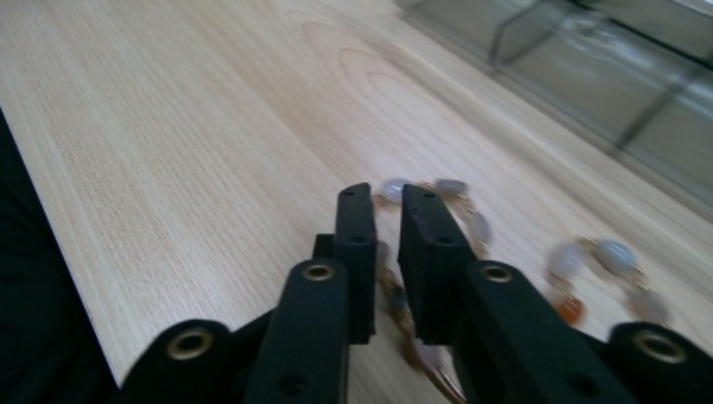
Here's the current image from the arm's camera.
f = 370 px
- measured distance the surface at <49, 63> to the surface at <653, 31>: 30 centimeters.
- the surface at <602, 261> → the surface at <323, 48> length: 15 centimeters.
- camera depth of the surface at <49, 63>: 18 centimeters.
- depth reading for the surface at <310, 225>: 13 centimeters.
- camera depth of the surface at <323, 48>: 18 centimeters.
